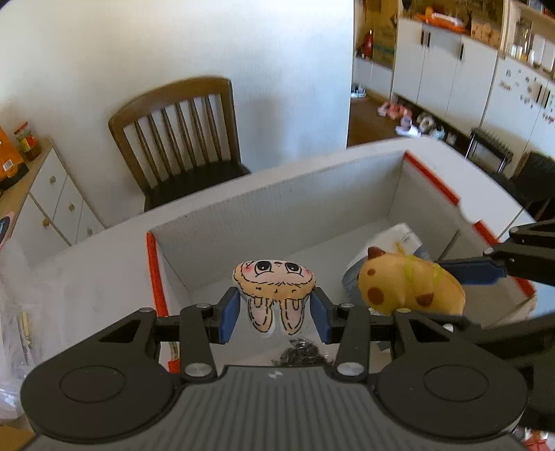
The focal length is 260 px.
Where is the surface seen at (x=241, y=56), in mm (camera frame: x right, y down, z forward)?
(-116, -635, 788)

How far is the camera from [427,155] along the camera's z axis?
0.431m

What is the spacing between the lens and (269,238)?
0.270 m

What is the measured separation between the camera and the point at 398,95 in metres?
2.052

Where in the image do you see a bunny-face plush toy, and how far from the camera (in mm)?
(273, 288), 145 mm

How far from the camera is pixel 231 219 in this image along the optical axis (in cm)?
23.2

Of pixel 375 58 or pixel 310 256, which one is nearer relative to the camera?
pixel 310 256

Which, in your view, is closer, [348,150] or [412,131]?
[348,150]

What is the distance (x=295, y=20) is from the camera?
2.428 feet

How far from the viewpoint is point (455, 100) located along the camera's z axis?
1489 mm

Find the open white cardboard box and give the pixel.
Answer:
[277, 205]

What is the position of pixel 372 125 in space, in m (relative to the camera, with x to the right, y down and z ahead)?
(0.848, -0.904, 1.989)

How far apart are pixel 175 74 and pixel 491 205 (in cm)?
96.7

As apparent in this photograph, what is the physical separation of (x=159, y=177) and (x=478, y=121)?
7.064 feet

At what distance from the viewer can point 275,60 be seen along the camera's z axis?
0.846 meters

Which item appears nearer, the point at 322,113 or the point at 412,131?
the point at 322,113

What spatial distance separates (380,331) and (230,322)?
0.069 m

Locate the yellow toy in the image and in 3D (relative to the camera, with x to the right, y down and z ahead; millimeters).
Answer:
(409,284), at (80, 31, 137)

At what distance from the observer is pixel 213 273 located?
273mm

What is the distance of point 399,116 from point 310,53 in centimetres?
153.8
